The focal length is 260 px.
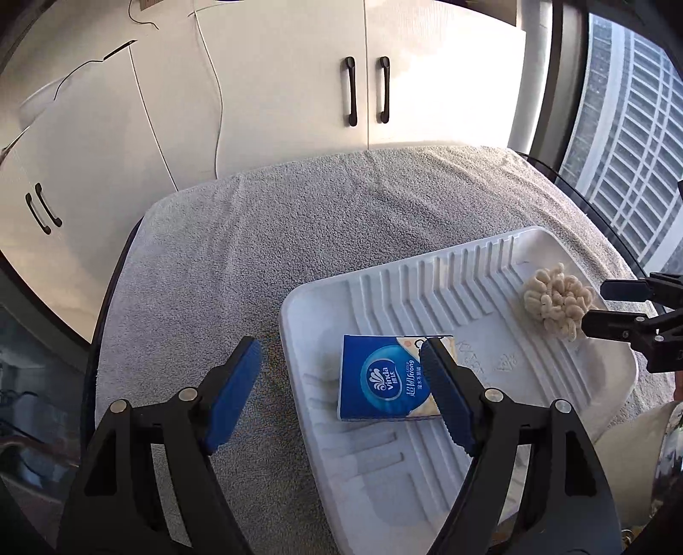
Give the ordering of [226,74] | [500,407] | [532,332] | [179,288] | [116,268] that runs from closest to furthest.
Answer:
[500,407] < [532,332] < [179,288] < [116,268] < [226,74]

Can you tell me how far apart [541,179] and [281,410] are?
19.76 inches

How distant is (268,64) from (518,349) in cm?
47.9

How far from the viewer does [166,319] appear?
205 millimetres

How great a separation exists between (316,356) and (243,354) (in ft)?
0.27

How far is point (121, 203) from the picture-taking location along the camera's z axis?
390 millimetres

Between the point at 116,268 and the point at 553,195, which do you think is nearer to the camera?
the point at 116,268

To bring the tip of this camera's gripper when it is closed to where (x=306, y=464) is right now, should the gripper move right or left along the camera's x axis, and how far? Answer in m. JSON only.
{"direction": "left", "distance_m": 0.020}

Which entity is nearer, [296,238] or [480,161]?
[296,238]

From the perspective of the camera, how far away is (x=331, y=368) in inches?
6.81

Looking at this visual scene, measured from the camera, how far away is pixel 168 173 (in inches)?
15.41

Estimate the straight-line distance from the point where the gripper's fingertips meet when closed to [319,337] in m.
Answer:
0.06

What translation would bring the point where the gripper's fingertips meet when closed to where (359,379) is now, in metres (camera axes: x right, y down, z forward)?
(0.012, 0.025, 0.011)

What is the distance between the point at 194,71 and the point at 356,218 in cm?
35.3

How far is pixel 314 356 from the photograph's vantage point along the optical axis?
0.551ft

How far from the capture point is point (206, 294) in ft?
0.73

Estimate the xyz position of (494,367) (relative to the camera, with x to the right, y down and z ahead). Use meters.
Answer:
(0.116, 0.070, 0.162)

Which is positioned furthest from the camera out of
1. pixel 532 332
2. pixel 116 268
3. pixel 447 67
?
pixel 447 67

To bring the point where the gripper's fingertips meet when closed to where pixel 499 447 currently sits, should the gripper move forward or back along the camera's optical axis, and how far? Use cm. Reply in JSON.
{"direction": "back", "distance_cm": 8.2}

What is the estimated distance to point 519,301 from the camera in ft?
0.64

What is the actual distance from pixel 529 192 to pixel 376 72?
317 mm

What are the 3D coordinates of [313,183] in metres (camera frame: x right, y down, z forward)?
(-0.032, -0.117, 0.327)

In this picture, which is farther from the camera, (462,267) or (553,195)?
(553,195)

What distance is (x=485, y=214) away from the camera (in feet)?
0.90

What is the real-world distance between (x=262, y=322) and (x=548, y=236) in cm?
28.8

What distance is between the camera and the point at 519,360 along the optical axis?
161 mm

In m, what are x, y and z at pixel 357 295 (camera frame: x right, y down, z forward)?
(0.014, 0.016, 0.193)
